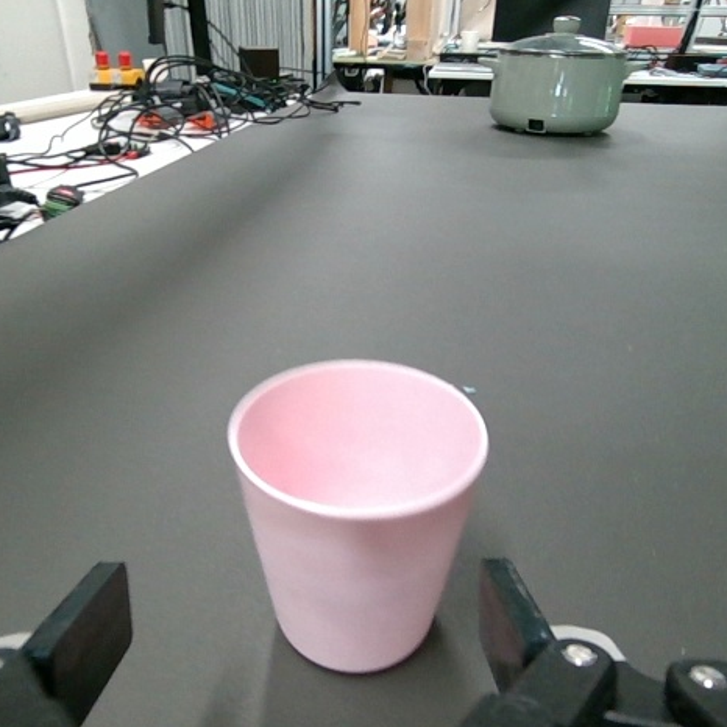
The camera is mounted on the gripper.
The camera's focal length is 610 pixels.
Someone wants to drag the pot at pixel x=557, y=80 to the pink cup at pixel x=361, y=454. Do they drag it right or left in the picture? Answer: left
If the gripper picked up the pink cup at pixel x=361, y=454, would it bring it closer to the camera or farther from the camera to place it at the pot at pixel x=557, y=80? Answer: farther
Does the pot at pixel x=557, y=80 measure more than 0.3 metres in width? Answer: no
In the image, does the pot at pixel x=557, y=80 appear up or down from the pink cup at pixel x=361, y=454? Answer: up
